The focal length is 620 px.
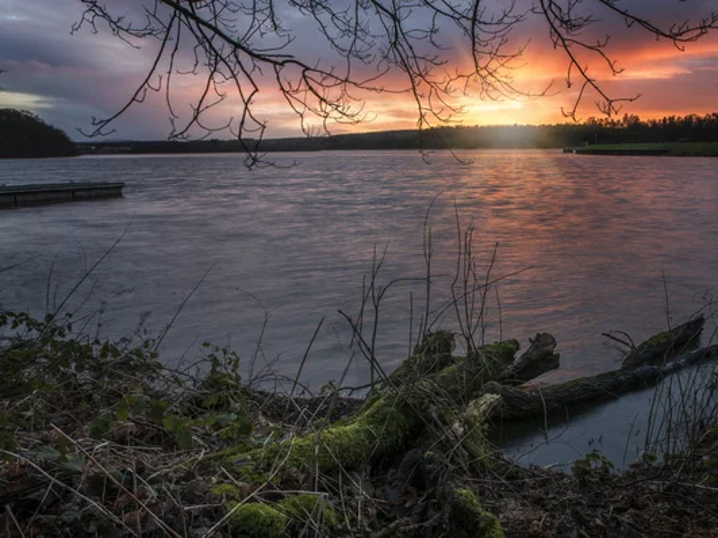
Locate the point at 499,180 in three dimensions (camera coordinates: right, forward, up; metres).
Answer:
(14.08, 61.67, 8.87)

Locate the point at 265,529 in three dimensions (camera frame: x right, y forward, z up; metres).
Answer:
(-0.40, 2.66, -1.12)

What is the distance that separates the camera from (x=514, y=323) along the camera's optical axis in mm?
11709

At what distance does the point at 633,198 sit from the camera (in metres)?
39.2

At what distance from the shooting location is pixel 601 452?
19.8ft

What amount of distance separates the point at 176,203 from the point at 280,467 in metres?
40.0

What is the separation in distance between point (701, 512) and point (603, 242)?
2068 cm

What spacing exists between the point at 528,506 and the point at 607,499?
0.52 metres

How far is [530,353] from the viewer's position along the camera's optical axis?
7095 millimetres

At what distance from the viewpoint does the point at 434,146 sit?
5521 mm

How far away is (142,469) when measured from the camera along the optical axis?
2833 millimetres

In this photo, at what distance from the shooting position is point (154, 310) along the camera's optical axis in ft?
42.4

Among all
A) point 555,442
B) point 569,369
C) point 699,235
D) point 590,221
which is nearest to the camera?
point 555,442

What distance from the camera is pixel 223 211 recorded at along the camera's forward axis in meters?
35.9

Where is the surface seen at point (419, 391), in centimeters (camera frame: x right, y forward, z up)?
(40, 403, -80)

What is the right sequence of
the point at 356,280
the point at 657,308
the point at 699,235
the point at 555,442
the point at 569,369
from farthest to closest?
the point at 699,235 → the point at 356,280 → the point at 657,308 → the point at 569,369 → the point at 555,442

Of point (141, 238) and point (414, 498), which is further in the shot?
point (141, 238)

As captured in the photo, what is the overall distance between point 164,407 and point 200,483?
0.41 metres

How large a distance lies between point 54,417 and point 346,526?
2147 millimetres

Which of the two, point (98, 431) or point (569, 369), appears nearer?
point (98, 431)

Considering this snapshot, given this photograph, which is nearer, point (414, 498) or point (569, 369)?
point (414, 498)

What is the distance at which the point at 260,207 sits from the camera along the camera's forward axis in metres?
38.4

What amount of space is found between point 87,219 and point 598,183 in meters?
40.7
